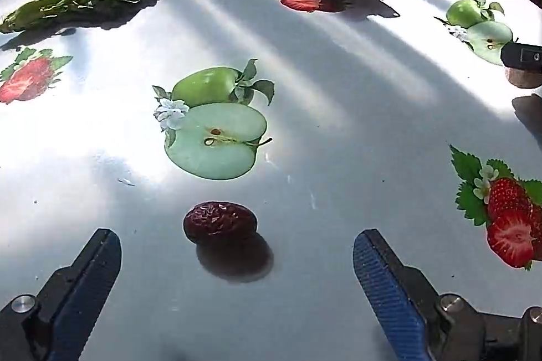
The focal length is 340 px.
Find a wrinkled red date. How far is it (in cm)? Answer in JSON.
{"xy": [212, 220], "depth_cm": 14.5}
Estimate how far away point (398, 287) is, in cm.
7.7
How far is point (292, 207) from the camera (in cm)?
16.4
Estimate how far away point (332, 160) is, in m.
0.18
